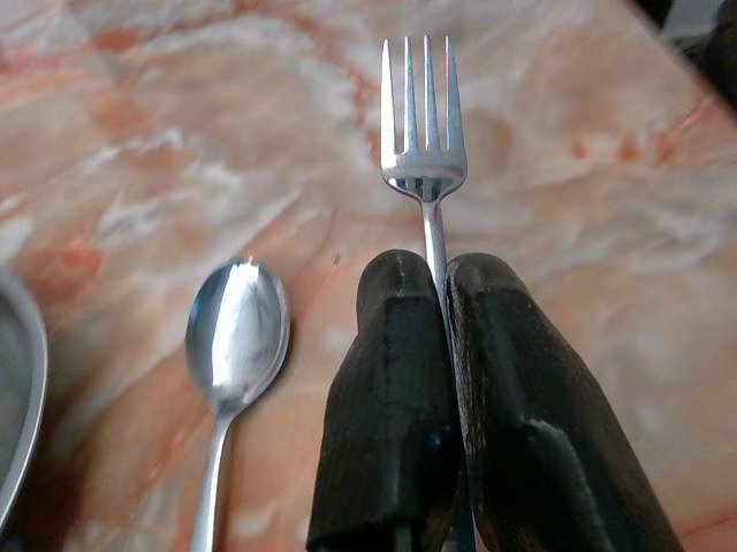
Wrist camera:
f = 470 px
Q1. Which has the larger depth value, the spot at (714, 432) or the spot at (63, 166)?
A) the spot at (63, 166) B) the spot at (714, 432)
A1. A

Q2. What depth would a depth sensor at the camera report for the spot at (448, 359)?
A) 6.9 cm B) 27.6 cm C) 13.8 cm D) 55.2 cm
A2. A

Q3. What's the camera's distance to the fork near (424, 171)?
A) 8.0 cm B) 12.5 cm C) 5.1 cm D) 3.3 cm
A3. B

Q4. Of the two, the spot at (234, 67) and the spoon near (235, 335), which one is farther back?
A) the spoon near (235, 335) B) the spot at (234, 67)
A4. B

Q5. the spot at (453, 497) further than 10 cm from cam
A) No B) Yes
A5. A

